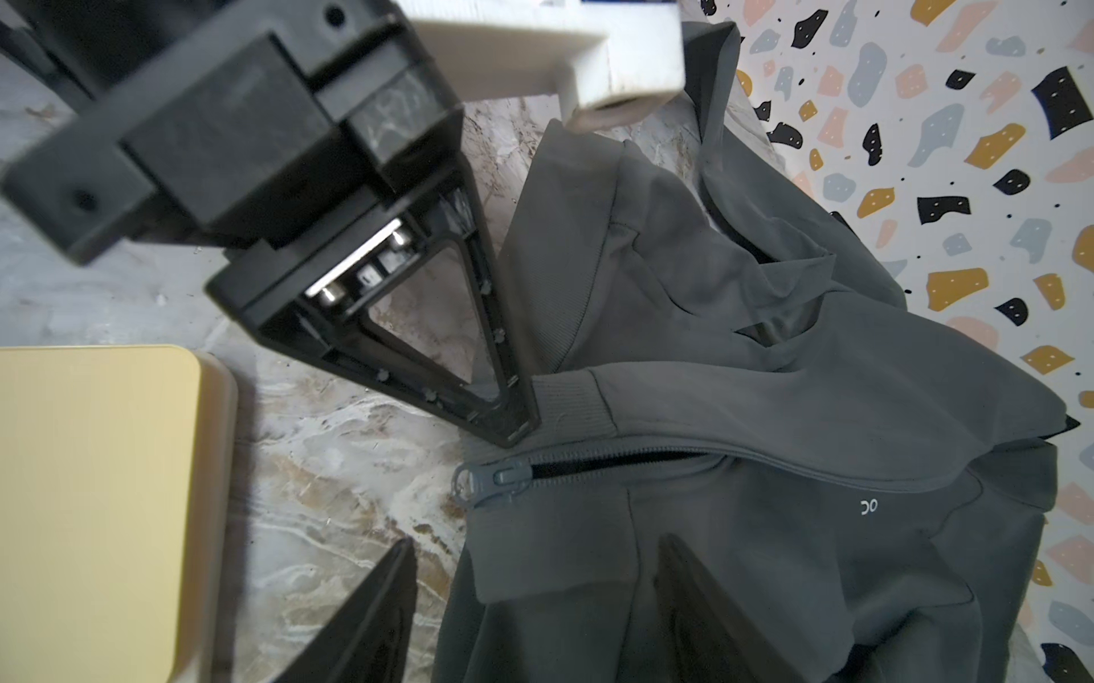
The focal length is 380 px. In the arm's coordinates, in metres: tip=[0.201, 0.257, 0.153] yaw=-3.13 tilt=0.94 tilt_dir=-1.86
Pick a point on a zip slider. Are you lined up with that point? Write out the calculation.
Zip slider: pixel (502, 476)
Where the gripper would land if lowered vertically: (497, 549)
Error right in the image ≈ -0.001 m
Error up in the image ≈ 0.020 m
Image right, in the arm's axes = (cos(yaw), sin(yaw)) = (cos(-3.13), sin(-3.13)) = (-1.000, -0.012)
Image up, in the arm's axes = (-sin(yaw), cos(yaw)) = (0.012, -1.000)
Move = error right × image right + error up × image up = -0.001 × (-1.000, -0.012) + 0.020 × (0.012, -1.000) = (0.001, -0.020) m
Goal = tip + move = (0.201, 0.257) + (0.001, -0.020) = (0.202, 0.237) m
Distance to move = √(0.001² + (-0.020)²) = 0.02002 m
Lined up (within 0.02 m)? 0.02002 ≥ 0.02, so no
